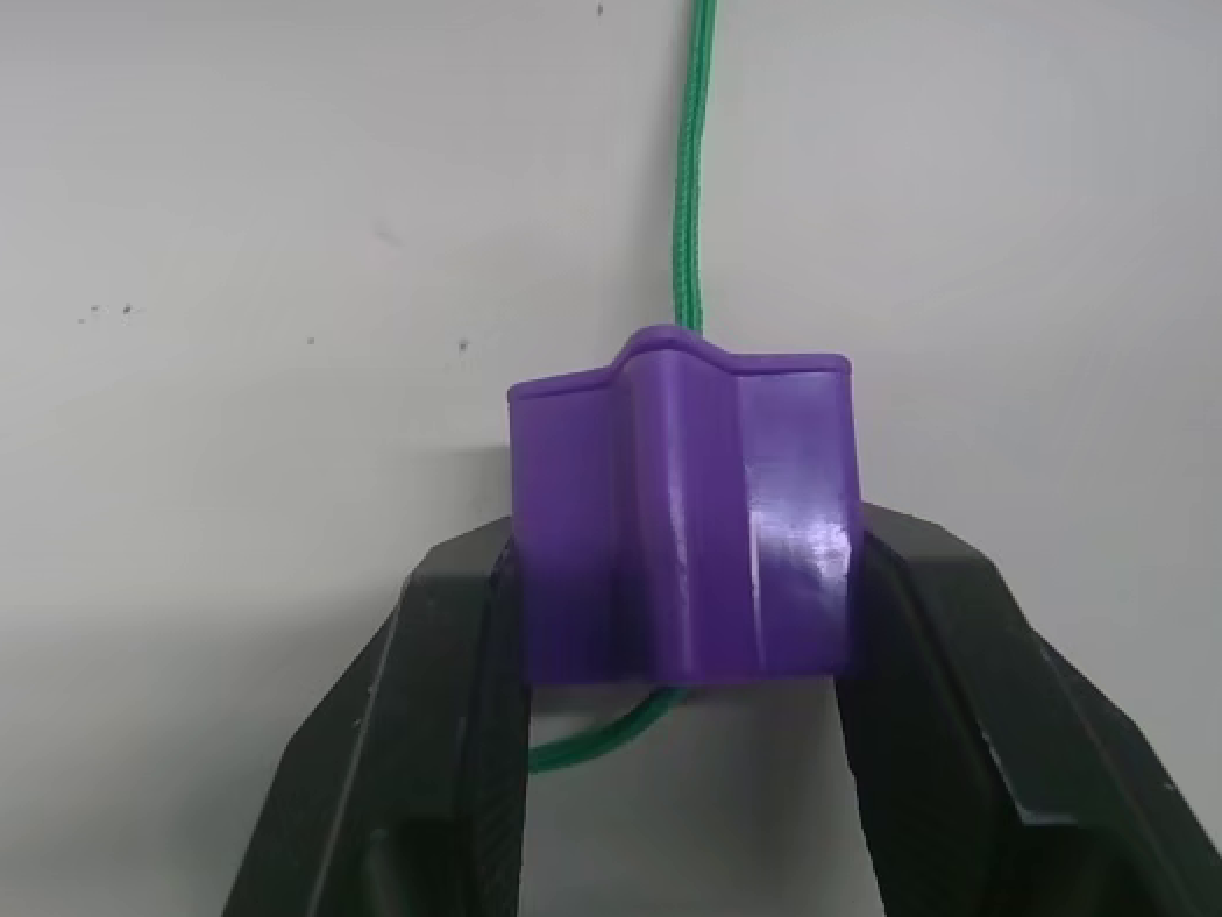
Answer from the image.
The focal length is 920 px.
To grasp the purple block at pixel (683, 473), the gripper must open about 33 millimeters.
